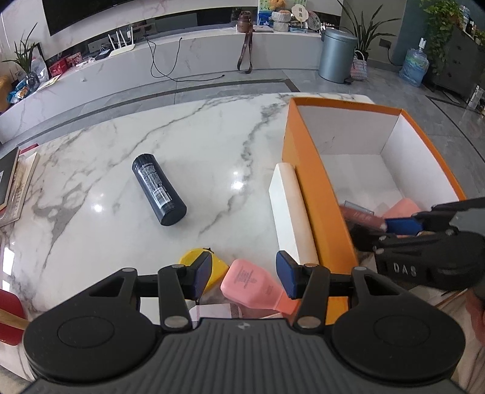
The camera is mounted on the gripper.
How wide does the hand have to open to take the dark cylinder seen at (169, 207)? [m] 0.039 metres
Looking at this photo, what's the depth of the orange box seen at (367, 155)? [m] 0.376 metres
